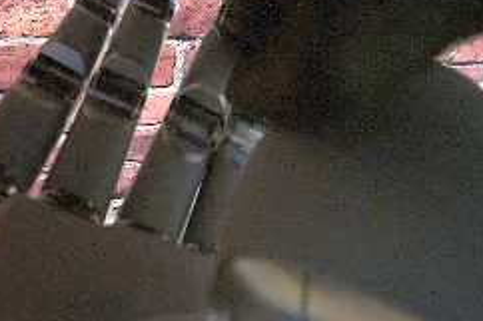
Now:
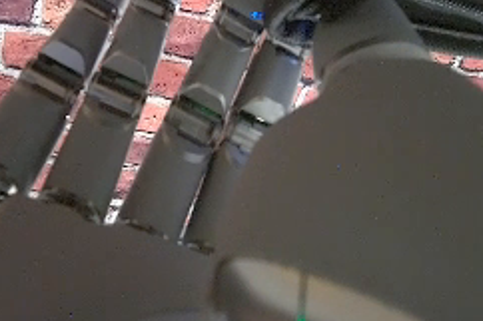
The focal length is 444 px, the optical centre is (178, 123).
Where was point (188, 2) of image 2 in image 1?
out of view
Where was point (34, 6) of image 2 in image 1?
out of view
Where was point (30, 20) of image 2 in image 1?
out of view
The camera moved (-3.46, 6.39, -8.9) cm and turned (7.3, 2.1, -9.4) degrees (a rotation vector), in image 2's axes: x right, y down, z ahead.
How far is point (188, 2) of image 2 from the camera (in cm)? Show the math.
Same point in image 1: out of view, so can't triangulate
Estimated depth ≈ 64.0 cm
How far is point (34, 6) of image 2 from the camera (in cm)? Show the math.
Same point in image 1: out of view, so can't triangulate
Estimated depth ≈ 59.8 cm
